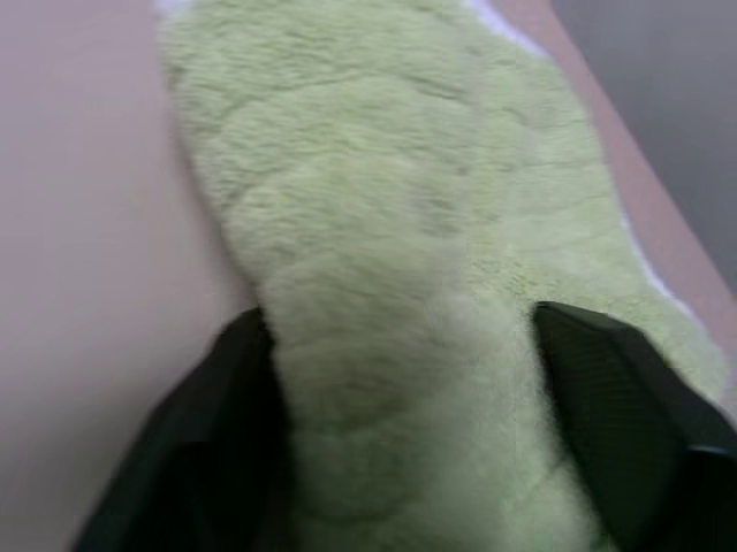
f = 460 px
From where this photo was taken, how far away is the surface at 379,460? Round it. Answer: Roughly 6 centimeters from the viewpoint.
what is distance of the surface at 276,179 to the camera
Round it. Answer: Approximately 7 centimeters.
Find the real distance, not the image one, between the surface at 276,179 and the surface at 379,460. Round it. Answer: 4 centimeters or so.
Guess how far the surface at 372,530 is from the lens. Round it. Answer: Roughly 7 centimeters from the viewpoint.
How much distance separates the camera from the surface at 387,326? Round it. Answer: It's 7 centimeters away.
